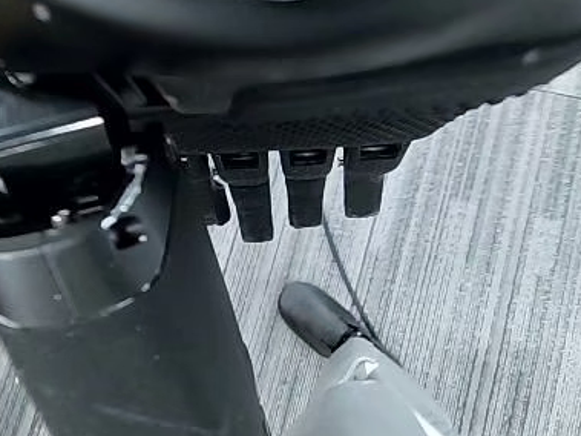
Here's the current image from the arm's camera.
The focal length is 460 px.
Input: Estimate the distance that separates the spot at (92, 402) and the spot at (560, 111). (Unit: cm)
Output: It comes to 72.6 centimeters.
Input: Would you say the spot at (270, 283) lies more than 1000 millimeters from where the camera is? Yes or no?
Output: no
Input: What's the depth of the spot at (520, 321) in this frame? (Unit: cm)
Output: The camera is 59.1 centimeters from the spot at (520, 321).
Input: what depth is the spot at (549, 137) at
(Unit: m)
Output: Estimated at 0.651 meters.
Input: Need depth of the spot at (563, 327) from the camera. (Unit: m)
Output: Somewhere near 0.587 meters.
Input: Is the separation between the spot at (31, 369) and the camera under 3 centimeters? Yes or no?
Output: no
